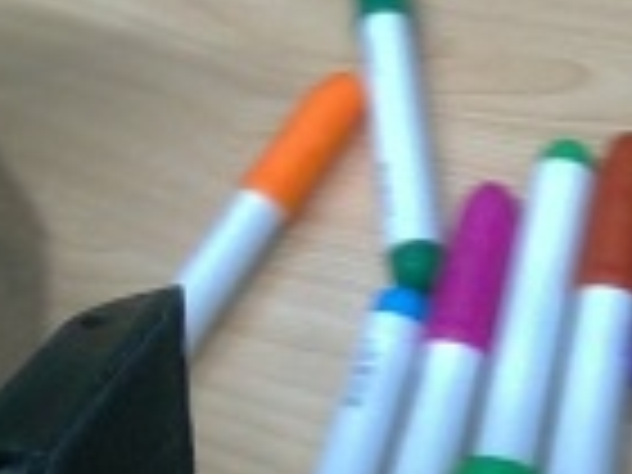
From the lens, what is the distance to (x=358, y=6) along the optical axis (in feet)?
0.971

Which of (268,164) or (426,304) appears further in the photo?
(268,164)

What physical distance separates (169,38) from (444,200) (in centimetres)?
12.0

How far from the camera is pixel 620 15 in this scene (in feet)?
0.927

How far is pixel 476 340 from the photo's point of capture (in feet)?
0.732

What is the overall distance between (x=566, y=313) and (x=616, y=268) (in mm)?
15

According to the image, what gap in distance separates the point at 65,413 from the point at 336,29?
250 mm

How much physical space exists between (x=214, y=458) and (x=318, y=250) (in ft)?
0.204

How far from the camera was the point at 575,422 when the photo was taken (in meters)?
0.205

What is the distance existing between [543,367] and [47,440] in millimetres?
161

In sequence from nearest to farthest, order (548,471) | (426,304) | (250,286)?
(548,471) → (426,304) → (250,286)

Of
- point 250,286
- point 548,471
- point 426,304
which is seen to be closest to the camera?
point 548,471

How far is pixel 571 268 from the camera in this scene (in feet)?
0.747

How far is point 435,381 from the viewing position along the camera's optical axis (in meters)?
0.219

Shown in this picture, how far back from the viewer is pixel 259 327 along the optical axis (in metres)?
0.259

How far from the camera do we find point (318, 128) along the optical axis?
10.78 inches

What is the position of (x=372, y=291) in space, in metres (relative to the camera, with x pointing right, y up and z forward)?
(0.015, -0.014, 0.255)

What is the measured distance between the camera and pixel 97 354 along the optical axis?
0.087m

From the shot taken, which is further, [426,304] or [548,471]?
[426,304]

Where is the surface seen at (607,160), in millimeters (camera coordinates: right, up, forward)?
(72, 19, 240)

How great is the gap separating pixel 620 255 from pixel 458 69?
8.9 centimetres

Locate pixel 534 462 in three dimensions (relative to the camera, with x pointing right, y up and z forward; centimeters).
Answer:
(4.7, -4.8, 20.5)
